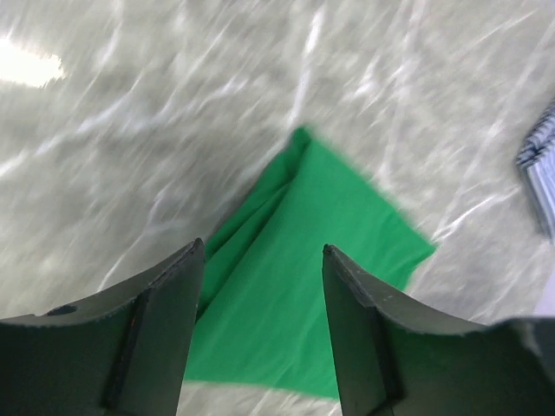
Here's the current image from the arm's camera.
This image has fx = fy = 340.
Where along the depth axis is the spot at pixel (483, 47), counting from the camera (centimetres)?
The spot at pixel (483, 47) sits about 33.7 cm away.
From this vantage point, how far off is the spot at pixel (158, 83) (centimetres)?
Somewhere near 19.4 cm.
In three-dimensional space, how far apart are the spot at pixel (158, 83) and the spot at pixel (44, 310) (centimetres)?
~14.7 cm
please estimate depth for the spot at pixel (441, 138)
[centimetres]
Depth: 34.1 cm.
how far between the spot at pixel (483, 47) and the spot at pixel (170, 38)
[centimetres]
Looks like 31.3 cm.
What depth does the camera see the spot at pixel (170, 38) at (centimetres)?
Maybe 19.0 cm.
